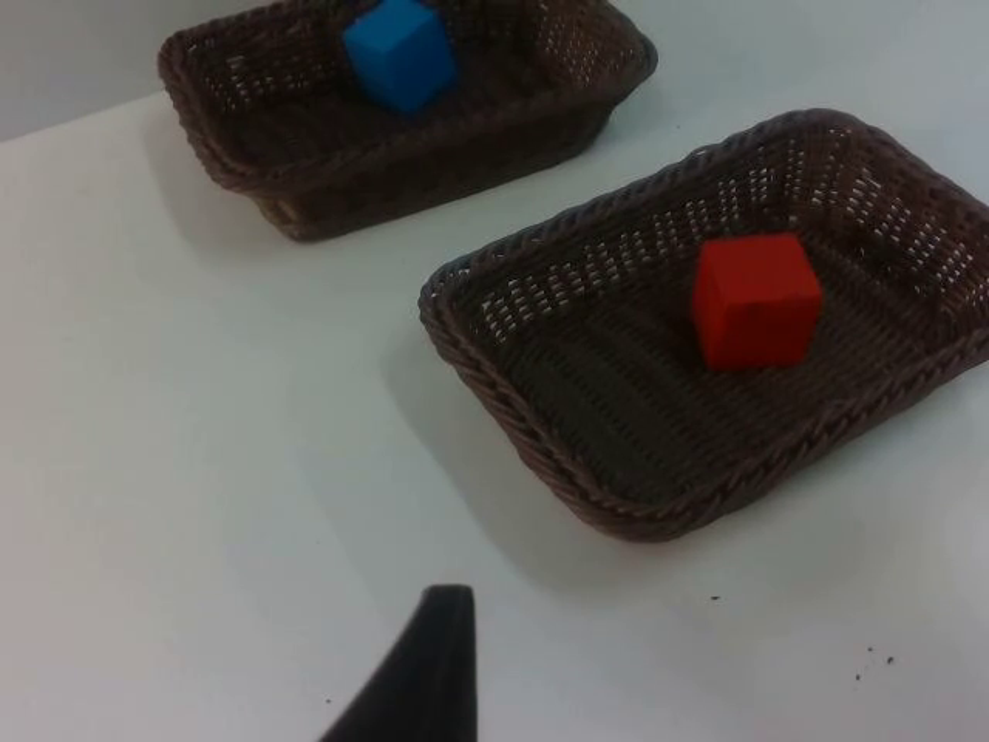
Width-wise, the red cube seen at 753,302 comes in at 6.8 cm.
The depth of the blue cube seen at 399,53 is 62.7 cm.
